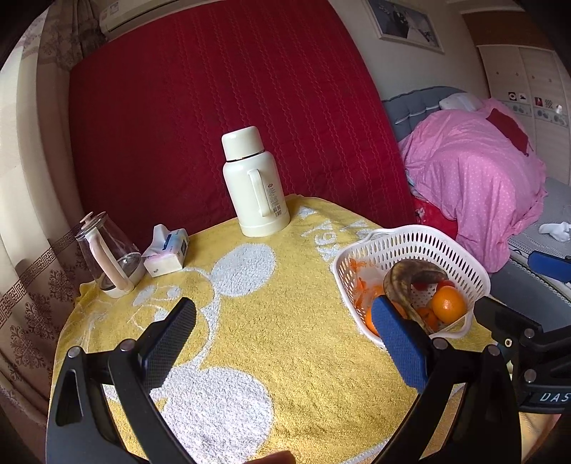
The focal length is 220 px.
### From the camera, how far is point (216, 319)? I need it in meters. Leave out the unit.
0.311

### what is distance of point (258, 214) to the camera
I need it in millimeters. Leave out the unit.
480

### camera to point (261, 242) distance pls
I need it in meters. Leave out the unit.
0.474

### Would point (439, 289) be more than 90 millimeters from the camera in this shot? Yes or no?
yes

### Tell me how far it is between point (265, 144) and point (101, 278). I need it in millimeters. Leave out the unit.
846

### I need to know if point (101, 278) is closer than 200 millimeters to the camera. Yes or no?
no

